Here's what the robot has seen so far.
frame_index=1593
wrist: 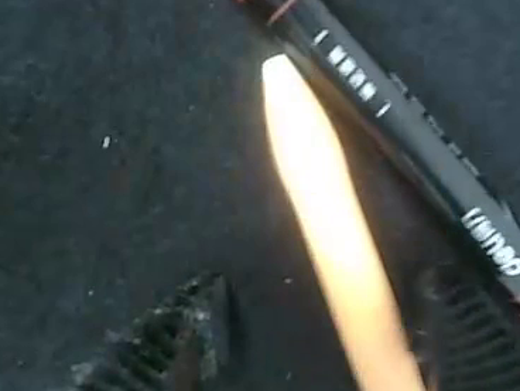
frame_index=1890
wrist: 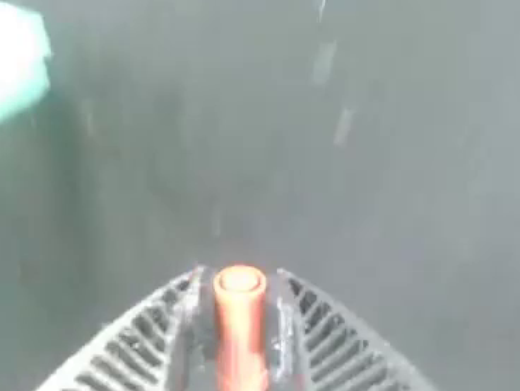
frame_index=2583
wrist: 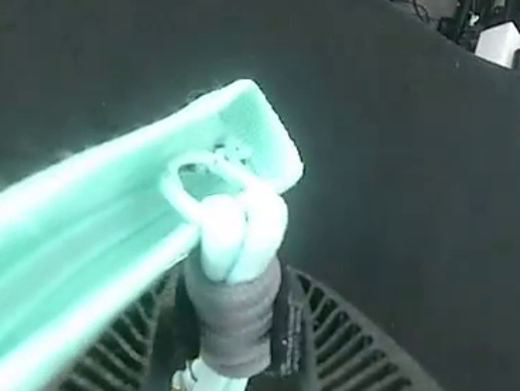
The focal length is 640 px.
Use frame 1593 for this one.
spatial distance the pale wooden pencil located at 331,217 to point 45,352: 6.0 centimetres
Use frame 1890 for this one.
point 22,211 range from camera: 28.3 centimetres
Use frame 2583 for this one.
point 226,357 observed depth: 12.1 centimetres
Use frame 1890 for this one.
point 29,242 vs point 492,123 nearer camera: point 29,242
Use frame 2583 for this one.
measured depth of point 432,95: 37.2 centimetres
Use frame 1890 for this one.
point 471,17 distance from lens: 35.5 centimetres
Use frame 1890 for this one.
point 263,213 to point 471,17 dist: 16.5 centimetres
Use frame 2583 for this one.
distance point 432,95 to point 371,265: 11.6 centimetres
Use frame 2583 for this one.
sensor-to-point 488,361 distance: 31.9 centimetres
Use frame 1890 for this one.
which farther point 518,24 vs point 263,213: point 518,24
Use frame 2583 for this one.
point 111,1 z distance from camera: 33.2 centimetres
